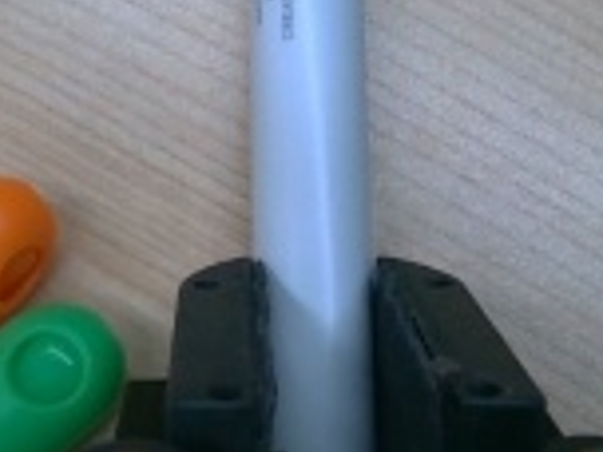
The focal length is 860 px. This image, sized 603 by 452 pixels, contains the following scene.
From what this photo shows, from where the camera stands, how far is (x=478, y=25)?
125 millimetres

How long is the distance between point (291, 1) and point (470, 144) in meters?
0.037

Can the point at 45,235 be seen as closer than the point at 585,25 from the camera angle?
Yes

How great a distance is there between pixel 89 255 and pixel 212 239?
0.65 inches

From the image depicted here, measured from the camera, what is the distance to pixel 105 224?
11.4 centimetres

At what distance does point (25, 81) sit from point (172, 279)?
0.114 feet

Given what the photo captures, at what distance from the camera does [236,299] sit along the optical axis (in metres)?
0.085

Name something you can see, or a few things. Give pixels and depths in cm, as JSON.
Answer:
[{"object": "red marker", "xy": [311, 192], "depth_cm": 9.2}]

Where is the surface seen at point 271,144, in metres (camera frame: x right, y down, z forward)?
(-0.003, -0.009, 0.095)

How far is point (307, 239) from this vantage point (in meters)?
0.091

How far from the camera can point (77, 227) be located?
114mm

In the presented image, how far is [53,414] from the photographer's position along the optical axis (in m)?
0.097

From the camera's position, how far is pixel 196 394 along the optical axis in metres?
0.071

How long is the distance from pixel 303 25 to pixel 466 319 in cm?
3.7

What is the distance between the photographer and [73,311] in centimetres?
10.0

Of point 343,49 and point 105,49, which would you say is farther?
point 105,49

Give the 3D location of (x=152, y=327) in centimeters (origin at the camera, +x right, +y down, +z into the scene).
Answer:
(-2.0, 1.3, 11.2)

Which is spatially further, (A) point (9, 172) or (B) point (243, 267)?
(A) point (9, 172)
